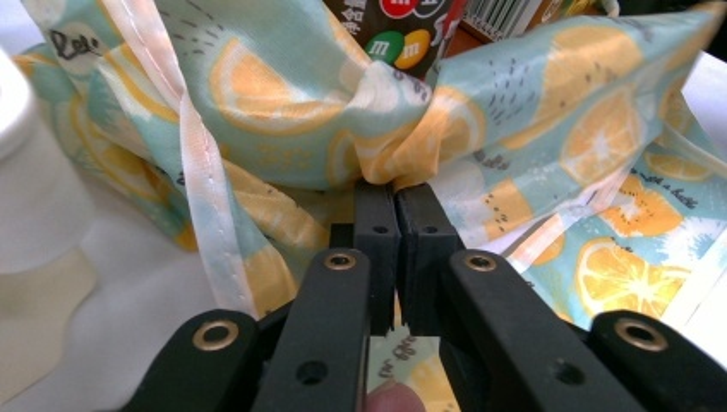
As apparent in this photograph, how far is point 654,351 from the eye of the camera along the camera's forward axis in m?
0.054

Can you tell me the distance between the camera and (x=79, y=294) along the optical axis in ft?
0.340

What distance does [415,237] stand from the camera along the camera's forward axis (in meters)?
0.080

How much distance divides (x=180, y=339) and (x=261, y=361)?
0.013 m

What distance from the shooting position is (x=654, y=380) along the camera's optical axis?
0.161ft

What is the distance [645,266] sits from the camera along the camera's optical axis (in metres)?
0.139

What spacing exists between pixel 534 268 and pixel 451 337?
0.075 meters

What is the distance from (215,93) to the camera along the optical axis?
84 millimetres

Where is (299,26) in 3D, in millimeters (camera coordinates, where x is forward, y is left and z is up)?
(84, 14, 40)

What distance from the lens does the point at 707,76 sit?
27.7 cm

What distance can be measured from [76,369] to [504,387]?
10.6 centimetres

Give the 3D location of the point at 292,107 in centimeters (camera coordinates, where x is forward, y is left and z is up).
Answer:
(8.8, 1.6, 2.3)

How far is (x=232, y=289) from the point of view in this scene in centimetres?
8.5

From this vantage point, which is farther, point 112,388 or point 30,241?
point 112,388

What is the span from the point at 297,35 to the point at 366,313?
63mm

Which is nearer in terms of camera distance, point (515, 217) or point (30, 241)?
point (30, 241)

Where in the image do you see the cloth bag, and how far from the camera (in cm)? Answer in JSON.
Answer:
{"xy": [283, 95], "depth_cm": 8.9}

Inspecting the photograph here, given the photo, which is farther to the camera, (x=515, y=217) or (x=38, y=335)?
(x=515, y=217)

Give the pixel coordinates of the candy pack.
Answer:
(398, 35)
